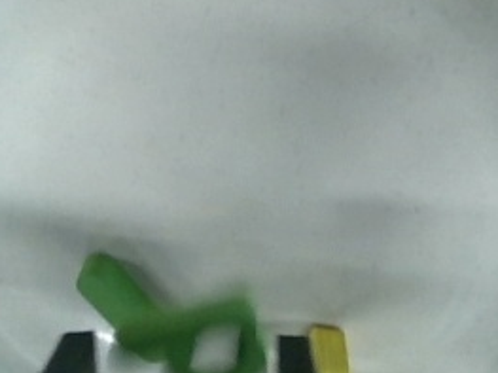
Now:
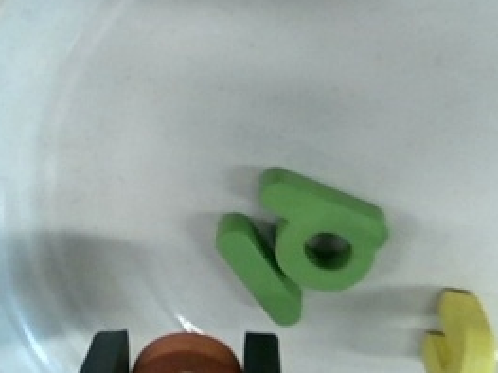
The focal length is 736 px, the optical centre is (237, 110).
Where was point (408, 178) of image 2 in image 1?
[264, 220]
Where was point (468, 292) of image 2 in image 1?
[337, 326]
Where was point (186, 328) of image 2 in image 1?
hidden
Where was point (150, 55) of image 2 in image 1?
out of view
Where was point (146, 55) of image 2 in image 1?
out of view
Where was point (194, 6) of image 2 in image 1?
[32, 58]
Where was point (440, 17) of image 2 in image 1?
[279, 66]
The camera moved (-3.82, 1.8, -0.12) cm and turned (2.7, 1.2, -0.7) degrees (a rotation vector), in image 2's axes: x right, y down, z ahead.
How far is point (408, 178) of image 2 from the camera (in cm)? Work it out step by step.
Same point in image 1: (264, 220)
Lens distortion: small
With the camera's turn undone = (264, 220) rotated by (-2.7, -1.2, 0.7) degrees = (247, 256)
Disparity in x = 247 - 408 = -161 px
Pixels from centre = 247 - 237 = 10 px
Depth = (focal length × move right - pixels from centre × move ahead) / disparity = (736 × (-3.82) - 10 × (-0.12)) / (-161) = (-2811.52 - (-1.2)) / (-161) = -2810.32 / (-161) = 17.5 cm
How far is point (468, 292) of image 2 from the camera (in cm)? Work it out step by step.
Same point in image 1: (337, 326)
Lens distortion: small
With the camera's turn undone = (337, 326) rotated by (-2.7, -1.2, 0.7) degrees = (320, 365)
Disparity in x = 320 - 468 = -148 px
Pixels from centre = 320 - 237 = 83 px
Depth = (focal length × move right - pixels from centre × move ahead) / disparity = (736 × (-3.82) - 83 × (-0.12)) / (-148) = (-2811.52 - (-9.96)) / (-148) = -2801.56 / (-148) = 18.9 cm
